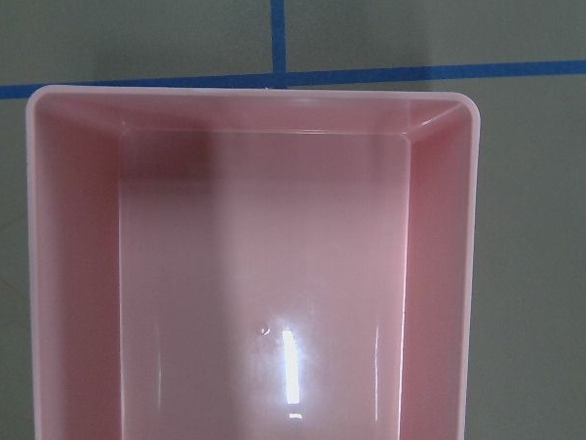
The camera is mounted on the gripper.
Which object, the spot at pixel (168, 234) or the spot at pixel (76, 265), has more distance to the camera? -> The spot at pixel (168, 234)
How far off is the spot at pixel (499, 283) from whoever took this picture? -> Approx. 35 cm
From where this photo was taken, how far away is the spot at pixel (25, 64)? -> Approx. 34 cm
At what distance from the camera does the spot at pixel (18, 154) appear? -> Approx. 35 cm
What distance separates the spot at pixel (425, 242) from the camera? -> Approx. 31 cm
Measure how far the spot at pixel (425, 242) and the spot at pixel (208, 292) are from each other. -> Approx. 17 cm
